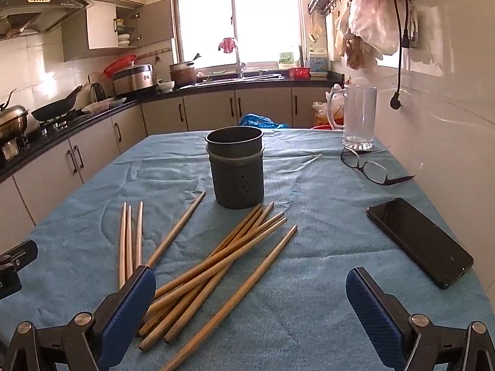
[request] What distance separates the dark grey perforated utensil holder from the camera? Give it in inches.
[reply] 12.4
[request] What distance separates the black phone from the camera? Give it in inches.
[reply] 9.4
[request] What distance separates the blue tablecloth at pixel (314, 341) from the camera? Give it in inches.
[reply] 6.7
[request] How long is it, the dark grey perforated utensil holder? Give it in inches.
[reply] 5.0
[request] need width of the dark grey perforated utensil holder
Give it in inches.
[reply] 2.8
